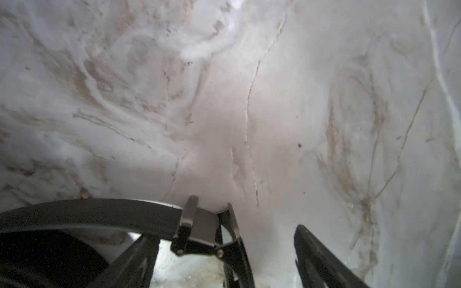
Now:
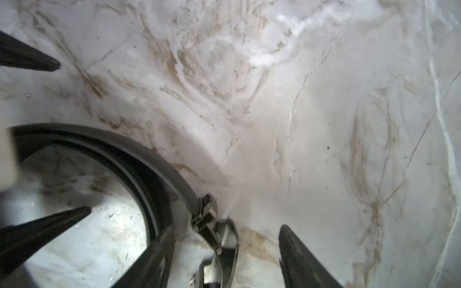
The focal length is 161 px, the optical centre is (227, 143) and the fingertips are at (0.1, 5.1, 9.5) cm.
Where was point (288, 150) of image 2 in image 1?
[250, 158]
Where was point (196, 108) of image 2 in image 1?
[124, 130]
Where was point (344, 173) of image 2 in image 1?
[323, 172]
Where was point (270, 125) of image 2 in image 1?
[222, 133]
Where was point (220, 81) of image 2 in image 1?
[148, 90]
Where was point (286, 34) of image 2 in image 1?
[224, 10]
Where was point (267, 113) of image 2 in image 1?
[216, 119]
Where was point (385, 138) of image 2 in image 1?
[371, 119]
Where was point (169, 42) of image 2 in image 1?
[70, 52]
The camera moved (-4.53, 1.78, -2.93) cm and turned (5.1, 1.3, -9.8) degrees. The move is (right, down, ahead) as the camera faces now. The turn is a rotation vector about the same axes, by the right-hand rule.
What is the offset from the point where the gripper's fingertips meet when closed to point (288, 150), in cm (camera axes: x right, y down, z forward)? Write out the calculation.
In image 1: (250, 158)
Lens distortion: small
With the camera's turn undone = (250, 158) rotated by (-5.1, -1.3, 9.8) degrees = (242, 176)
Disparity in x = 242 - 288 = -46 px
Pixels from centre = 242 - 227 = 15 px
Depth = (focal length × move right - pixels from centre × move ahead) / disparity = (161 × (-4.53) - 15 × (-2.93)) / (-46) = (-729.33 - (-43.95)) / (-46) = -685.38 / (-46) = 14.9 cm
Right of the camera = (x - centre x) × depth / focal length = (288 - 227) × 14.9 / 161 = 5.6 cm
Down from the camera = (y - centre y) × depth / focal length = (150 - 143) × 14.9 / 161 = 0.6 cm
Offset = (right, down, depth) - fingertips = (5.6, 0.6, 14.9) - (0.1, 5.1, 9.5) = (5.5, -4.5, 5.4) cm
Would the fingertips close on that exact spot? no
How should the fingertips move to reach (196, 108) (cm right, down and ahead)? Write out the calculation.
In image 1: (124, 130)
Lens distortion: small
With the camera's turn undone = (124, 130) rotated by (-5.1, -1.3, 9.8) degrees = (122, 126)
Disparity in x = 122 - 196 = -74 px
Pixels from centre = 122 - 227 = -105 px
Depth = (focal length × move right - pixels from centre × move ahead) / disparity = (161 × (-4.53) - (-105) × (-2.93)) / (-74) = (-729.33 - 307.65) / (-74) = -1036.98 / (-74) = 14.0 cm
Right of the camera ≈ -2.7 cm
Down from the camera ≈ -2.8 cm
Offset = (right, down, depth) - fingertips = (-2.7, -2.8, 14.0) - (0.1, 5.1, 9.5) = (-2.8, -7.9, 4.5) cm
Would the fingertips close on that exact spot? no
